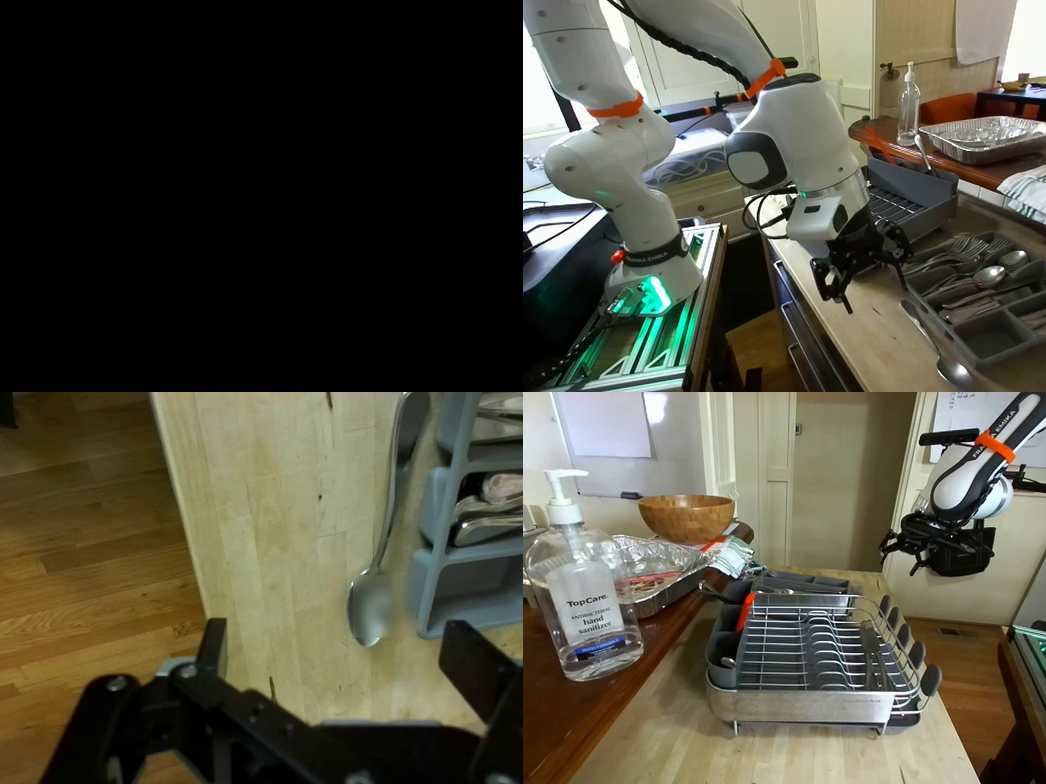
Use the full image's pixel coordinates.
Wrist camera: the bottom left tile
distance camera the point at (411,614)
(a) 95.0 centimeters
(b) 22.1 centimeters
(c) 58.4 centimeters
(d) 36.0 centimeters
d
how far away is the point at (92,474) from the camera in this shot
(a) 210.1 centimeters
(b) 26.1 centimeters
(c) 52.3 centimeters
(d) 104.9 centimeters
d
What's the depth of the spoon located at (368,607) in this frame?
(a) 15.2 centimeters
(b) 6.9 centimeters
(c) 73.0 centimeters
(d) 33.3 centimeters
d
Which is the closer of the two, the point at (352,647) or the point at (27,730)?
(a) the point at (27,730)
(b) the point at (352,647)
b
